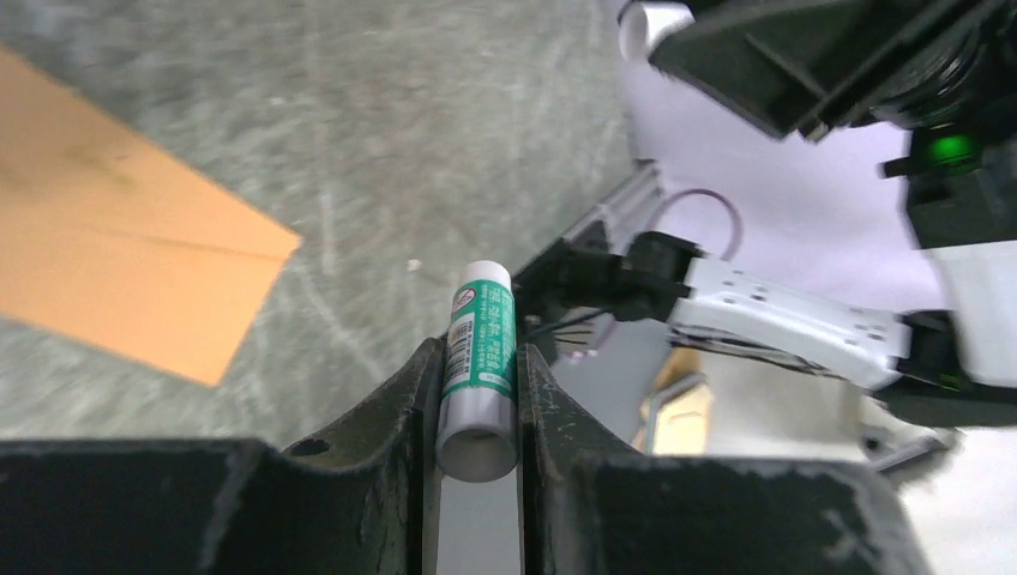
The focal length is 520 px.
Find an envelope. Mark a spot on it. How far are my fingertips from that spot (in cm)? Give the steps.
Where the fingertips would meet: pixel (485, 351), depth ≈ 14.9 cm
Envelope: pixel (143, 258), depth ≈ 28.5 cm
Ahead = object depth - fingertip depth = 28.5 - 14.9 = 13.6 cm
Right of the fingertips ≈ -19.6 cm
Down from the fingertips ≈ -3.6 cm
Straight-line distance = sqrt(ahead^2 + right^2 + down^2) = sqrt(13.6^2 + (-19.6)^2 + (-3.6)^2) = 24.1 cm
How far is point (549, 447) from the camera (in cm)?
7.6
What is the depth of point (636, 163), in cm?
78.1
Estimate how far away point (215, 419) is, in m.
0.324
